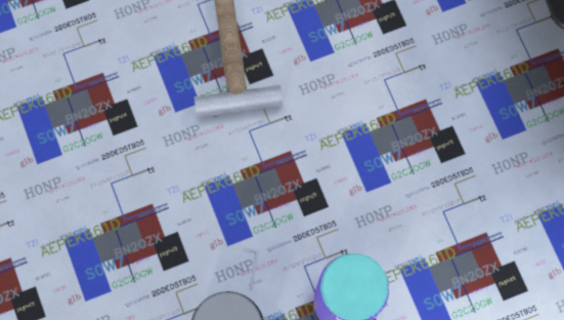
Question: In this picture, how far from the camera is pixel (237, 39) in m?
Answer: Roughly 1.27 m.

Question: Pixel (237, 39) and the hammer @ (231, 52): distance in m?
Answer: Approximately 0.02 m.

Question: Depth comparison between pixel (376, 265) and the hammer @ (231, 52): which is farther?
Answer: The hammer @ (231, 52), I'd say.

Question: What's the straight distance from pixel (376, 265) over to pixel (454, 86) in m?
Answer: Around 0.31 m.

